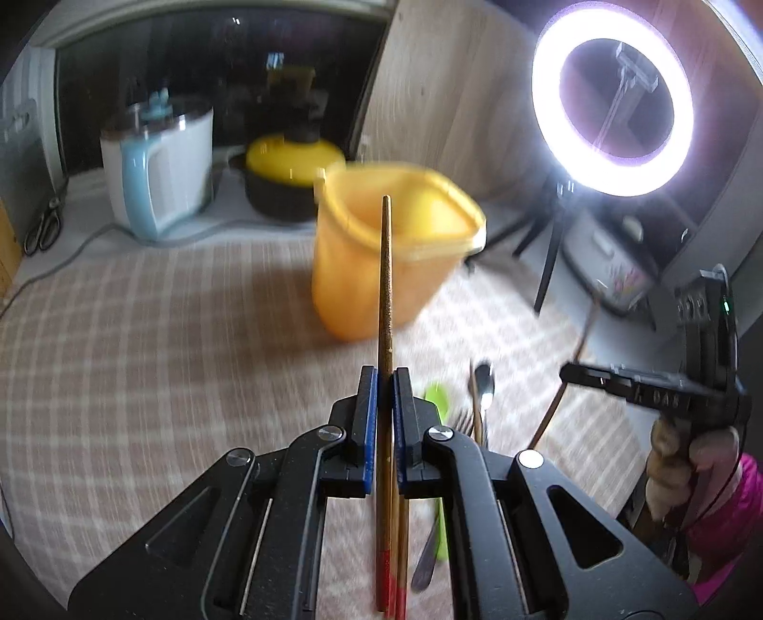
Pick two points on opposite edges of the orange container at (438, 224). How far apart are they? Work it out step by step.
True span ≈ 16.8 cm
Opposite edges: (397, 325), (400, 163)
Apparent span = √((400 - 397)² + (325 - 163)²) = 162 px
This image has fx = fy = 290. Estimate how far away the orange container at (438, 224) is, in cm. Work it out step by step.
Distance = focal length · true span / apparent span = 290 · 16.8 / 162 = 30.1 cm
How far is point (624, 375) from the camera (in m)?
0.158
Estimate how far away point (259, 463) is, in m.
0.067
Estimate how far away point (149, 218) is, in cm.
24.9
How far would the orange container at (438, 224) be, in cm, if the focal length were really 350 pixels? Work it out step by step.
Distance = focal length · true span / apparent span = 350 · 16.8 / 162 = 36.3 cm
